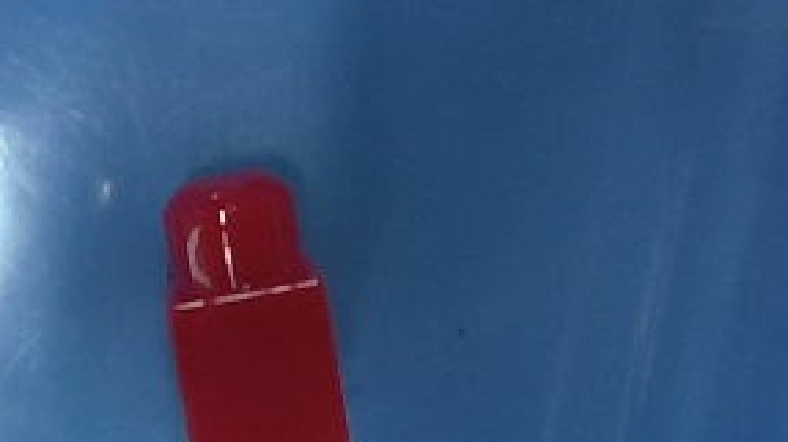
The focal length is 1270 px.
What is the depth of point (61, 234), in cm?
27.7
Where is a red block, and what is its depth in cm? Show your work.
Location: (253, 339)
Endpoints: (173, 337), (327, 313)
Size in pixels = sqrt((327 - 173)^2 + (337 - 313)^2) = 156 px
True size ≈ 3.1 cm
Depth = focal length * true size / size in pixels = 1270 * 3.1 / 156 = 25.2 cm
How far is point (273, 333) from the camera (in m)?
0.250
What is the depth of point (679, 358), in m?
0.290
